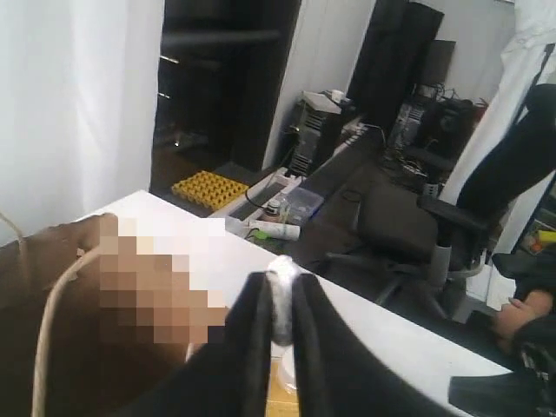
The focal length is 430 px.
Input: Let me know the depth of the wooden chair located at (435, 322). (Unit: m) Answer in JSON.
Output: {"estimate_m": null}
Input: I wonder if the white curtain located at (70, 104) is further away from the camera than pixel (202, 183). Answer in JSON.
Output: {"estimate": false}
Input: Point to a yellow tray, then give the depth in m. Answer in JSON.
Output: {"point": [207, 186], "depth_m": 2.36}
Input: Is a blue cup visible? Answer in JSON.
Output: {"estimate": false}
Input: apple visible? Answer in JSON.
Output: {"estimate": false}
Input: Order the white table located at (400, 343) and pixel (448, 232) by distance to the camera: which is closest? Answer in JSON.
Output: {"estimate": "white table located at (400, 343)"}
